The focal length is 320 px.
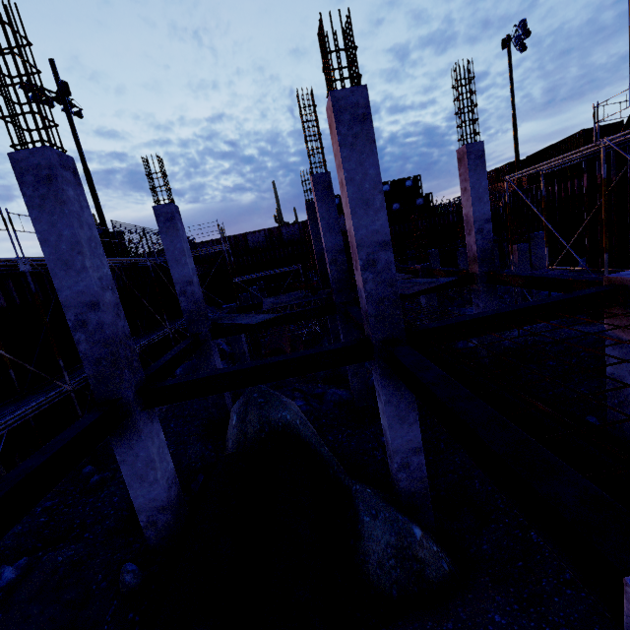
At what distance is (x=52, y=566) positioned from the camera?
6.28 m

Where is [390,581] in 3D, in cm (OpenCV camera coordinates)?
(135, 478, 566)

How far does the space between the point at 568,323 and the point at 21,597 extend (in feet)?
57.1

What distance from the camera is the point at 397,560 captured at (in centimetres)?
574

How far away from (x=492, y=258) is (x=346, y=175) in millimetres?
7837

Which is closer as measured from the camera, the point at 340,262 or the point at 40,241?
the point at 40,241

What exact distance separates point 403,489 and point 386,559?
1.20 meters

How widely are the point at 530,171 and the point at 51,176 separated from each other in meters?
13.7

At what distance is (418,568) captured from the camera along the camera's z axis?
5688 millimetres

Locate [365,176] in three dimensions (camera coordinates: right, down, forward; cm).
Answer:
(83, -228, 518)

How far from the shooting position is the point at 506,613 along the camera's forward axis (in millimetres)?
4801

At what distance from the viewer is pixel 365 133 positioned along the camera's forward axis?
5066 mm

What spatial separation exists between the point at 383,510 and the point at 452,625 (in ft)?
5.96

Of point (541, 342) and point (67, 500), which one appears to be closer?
point (67, 500)

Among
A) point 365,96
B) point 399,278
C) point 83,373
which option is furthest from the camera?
point 399,278

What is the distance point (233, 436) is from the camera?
8477mm

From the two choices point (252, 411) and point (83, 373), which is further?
point (83, 373)

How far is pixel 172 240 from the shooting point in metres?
9.89

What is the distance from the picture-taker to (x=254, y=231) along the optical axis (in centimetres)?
3606

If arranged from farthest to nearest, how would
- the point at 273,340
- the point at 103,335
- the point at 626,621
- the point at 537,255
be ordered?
the point at 537,255
the point at 273,340
the point at 103,335
the point at 626,621

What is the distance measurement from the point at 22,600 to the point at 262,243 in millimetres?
33470

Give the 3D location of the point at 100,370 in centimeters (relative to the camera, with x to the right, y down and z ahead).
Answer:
(-370, 96, 545)

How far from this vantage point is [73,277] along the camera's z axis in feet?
16.9
